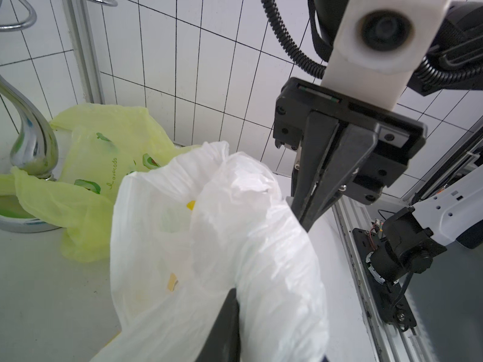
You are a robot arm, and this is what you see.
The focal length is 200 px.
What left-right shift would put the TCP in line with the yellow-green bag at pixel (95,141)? Left 253 mm
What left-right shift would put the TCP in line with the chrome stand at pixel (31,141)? Left 309 mm
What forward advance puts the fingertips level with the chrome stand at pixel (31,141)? 209 mm
